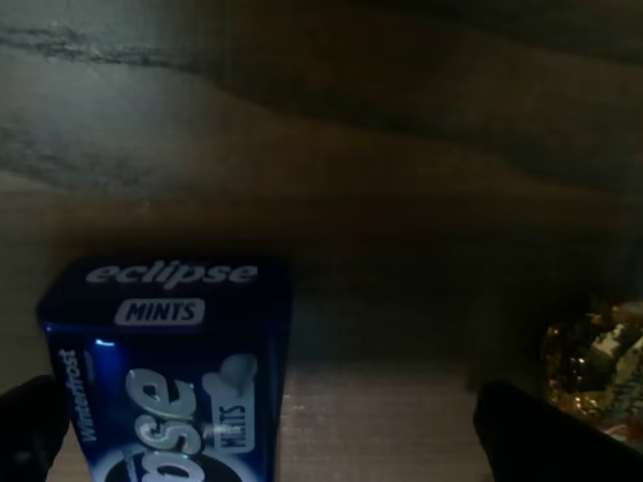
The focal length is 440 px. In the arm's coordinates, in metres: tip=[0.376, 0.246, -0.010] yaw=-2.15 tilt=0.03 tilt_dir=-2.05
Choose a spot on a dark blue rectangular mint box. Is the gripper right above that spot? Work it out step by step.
Dark blue rectangular mint box: pixel (172, 362)
Where the gripper would land: (277, 379)
Gap right in the image ≈ -0.018 m
Gap up in the image ≈ 0.025 m
Image right, in the arm's axes = (cos(yaw), sin(yaw)) = (cos(-2.15), sin(-2.15)) = (-0.547, -0.837)
Image up, in the arm's axes = (-sin(yaw), cos(yaw)) = (0.837, -0.547)
Move = gap right × image right + gap up × image up = -0.018 × (-0.547, -0.837) + 0.025 × (0.837, -0.547) = (0.031, 0.001) m
Goal = tip + move = (0.376, 0.246) + (0.031, 0.001) = (0.407, 0.247) m
Length of the move = √(0.031² + 0.001²) = 0.031 m
Lined up (within 0.02 m)? 0.031 ≥ 0.02, so no
